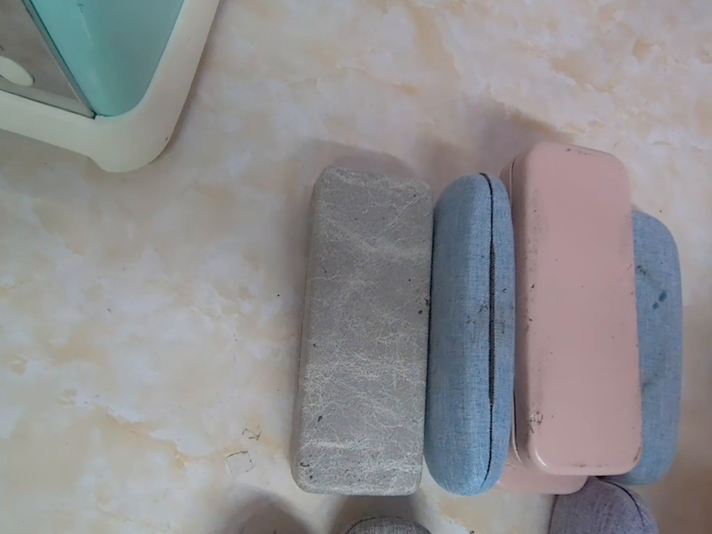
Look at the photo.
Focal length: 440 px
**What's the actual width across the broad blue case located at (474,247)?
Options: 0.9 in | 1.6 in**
1.6 in

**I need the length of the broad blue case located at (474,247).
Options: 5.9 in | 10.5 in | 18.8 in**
5.9 in

